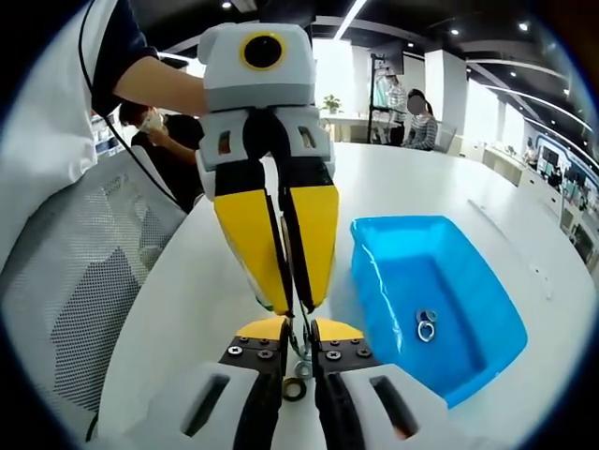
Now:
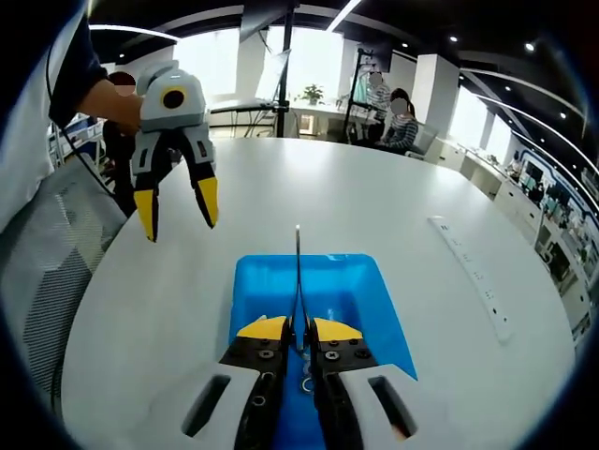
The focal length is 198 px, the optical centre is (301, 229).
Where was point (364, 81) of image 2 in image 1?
[381, 85]
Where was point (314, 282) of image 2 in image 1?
[406, 244]
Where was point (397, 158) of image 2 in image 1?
[424, 154]
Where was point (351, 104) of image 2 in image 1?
[372, 109]
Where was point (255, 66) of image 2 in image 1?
hidden
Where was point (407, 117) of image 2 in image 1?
[426, 117]
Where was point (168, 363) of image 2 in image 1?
hidden
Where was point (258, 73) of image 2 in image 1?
hidden
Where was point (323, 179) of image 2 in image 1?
[374, 173]
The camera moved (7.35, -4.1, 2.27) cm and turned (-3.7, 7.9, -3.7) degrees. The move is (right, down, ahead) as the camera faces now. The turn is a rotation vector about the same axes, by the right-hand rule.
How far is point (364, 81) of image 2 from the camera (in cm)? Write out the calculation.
Match in image 1: (381, 85)
Lens distortion: too large to triangulate
Estimated depth ≈ 137.5 cm
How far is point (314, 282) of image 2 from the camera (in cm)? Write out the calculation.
Match in image 1: (406, 244)
Lens distortion: too large to triangulate
Estimated depth ≈ 18.5 cm
